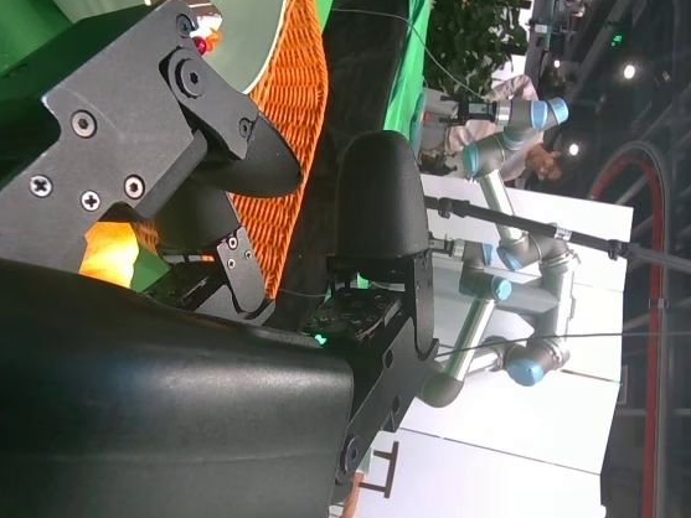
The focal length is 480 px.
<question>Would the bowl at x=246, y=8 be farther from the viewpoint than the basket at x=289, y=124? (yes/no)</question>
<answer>No.</answer>
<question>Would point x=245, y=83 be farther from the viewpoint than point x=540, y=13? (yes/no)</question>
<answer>No.</answer>
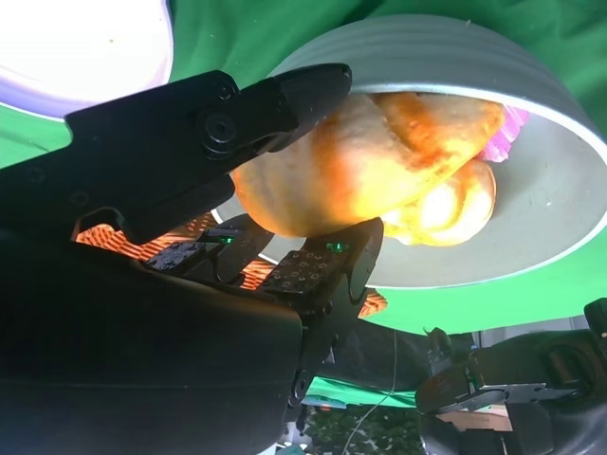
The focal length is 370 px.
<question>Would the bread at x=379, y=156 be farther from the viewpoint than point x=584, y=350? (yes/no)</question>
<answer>No.</answer>
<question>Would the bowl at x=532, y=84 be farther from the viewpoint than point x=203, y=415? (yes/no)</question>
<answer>Yes.</answer>
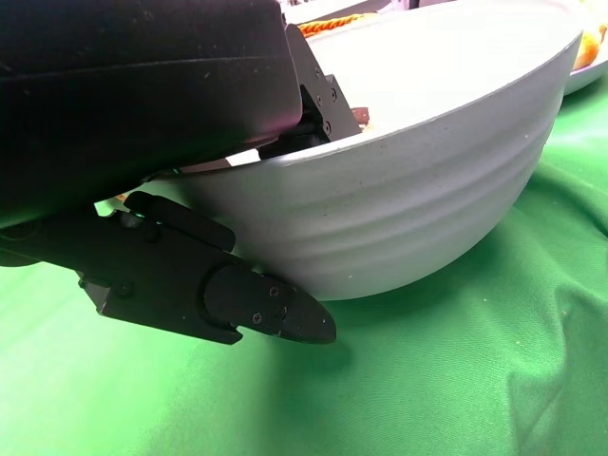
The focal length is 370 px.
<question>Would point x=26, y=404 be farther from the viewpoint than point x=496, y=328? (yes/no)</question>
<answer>Yes.</answer>
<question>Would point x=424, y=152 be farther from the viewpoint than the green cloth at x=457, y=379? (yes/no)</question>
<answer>No.</answer>
